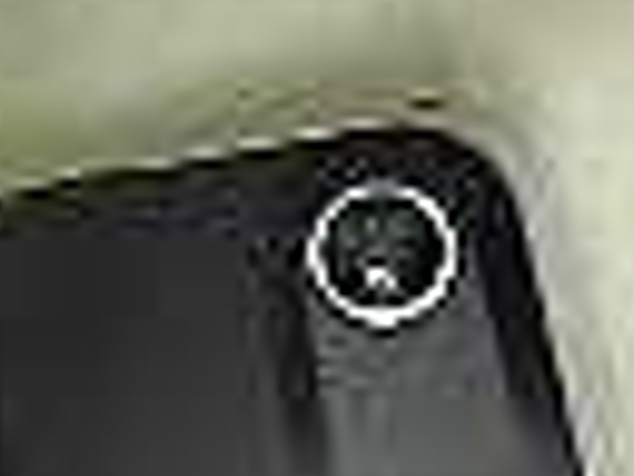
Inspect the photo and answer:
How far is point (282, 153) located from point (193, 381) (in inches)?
4.00

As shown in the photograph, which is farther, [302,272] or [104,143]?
[104,143]

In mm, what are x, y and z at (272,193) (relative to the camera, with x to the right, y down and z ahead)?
(-19, -19, 371)

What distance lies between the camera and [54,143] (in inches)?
27.23

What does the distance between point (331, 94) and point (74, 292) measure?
0.328m

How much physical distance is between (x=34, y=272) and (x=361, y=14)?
0.362 meters

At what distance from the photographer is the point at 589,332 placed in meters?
0.621

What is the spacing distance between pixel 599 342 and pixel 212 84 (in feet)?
1.069

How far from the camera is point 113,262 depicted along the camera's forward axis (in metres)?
0.382

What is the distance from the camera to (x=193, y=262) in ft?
1.230

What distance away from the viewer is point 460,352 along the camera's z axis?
352 millimetres

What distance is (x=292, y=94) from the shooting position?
0.666m

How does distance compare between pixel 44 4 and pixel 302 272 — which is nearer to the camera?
pixel 302 272

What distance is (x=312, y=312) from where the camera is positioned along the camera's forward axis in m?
0.362

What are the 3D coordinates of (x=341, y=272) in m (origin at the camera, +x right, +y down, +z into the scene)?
(0.009, 0.013, 0.354)

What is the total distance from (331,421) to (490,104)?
347 mm

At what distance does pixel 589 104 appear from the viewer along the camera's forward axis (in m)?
0.630

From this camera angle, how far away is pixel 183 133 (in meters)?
0.677

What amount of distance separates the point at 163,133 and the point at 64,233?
0.302 meters

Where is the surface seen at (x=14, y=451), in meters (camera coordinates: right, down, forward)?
(-0.131, 0.093, 0.377)
